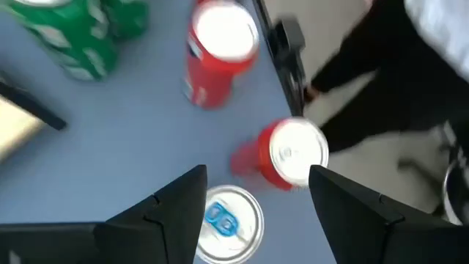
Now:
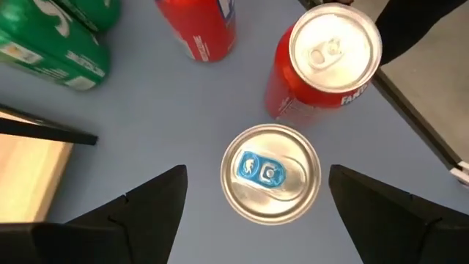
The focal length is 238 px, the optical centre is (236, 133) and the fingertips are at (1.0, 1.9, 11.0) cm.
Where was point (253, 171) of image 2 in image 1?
[215, 218]
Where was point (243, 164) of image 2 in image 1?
[210, 211]
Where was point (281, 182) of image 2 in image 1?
[232, 235]
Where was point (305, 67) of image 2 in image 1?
[276, 156]
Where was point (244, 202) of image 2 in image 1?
[203, 241]
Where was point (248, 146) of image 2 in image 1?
[218, 198]
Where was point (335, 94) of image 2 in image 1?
[288, 183]
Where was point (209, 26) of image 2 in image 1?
[216, 87]
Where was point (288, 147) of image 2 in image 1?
[246, 211]
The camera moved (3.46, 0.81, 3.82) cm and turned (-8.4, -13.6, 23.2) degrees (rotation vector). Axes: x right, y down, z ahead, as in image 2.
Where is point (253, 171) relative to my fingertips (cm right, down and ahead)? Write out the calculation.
Match in image 1: (215, 218)
Lens distortion: small
With the camera's turn undone = (215, 218) rotated by (8.4, 13.6, -23.2) degrees = (298, 173)
Shift in x = 298 - 253 = 45 px
Pixels from centre = 298 - 236 = 62 px
Depth = (focal length × move right - pixels from centre × move ahead) / shift = (238 × 3.46 - 62 × 3.82) / 45 = (823.48 - 236.84) / 45 = 586.64 / 45 = 13.0 cm
Right of the camera = (x - centre x) × depth / focal length = (253 - 236) × 13.0 / 238 = 0.9 cm
Down from the camera = (y - centre y) × depth / focal length = (171 - 133) × 13.0 / 238 = 2.1 cm
Offset = (right, down, depth) - fingertips = (0.9, 2.1, 13.0) - (1.0, 1.9, 11.0) = (-0.1, 0.2, 2.0) cm
Would the fingertips close on that exact spot? no
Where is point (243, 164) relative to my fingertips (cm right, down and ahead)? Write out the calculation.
Match in image 1: (210, 211)
Lens distortion: small
With the camera's turn undone = (210, 211) rotated by (8.4, 13.6, -23.2) degrees = (291, 168)
Shift in x = 291 - 243 = 48 px
Pixels from centre = 291 - 236 = 55 px
Depth = (focal length × move right - pixels from centre × move ahead) / shift = (238 × 3.46 - 55 × 3.82) / 48 = (823.48 - 210.1) / 48 = 613.38 / 48 = 12.8 cm
Right of the camera = (x - centre x) × depth / focal length = (243 - 236) × 12.8 / 238 = 0.4 cm
Down from the camera = (y - centre y) × depth / focal length = (164 - 133) × 12.8 / 238 = 1.7 cm
Offset = (right, down, depth) - fingertips = (0.4, 1.7, 12.8) - (1.0, 1.9, 11.0) = (-0.6, -0.2, 1.8) cm
Would the fingertips close on that exact spot? no
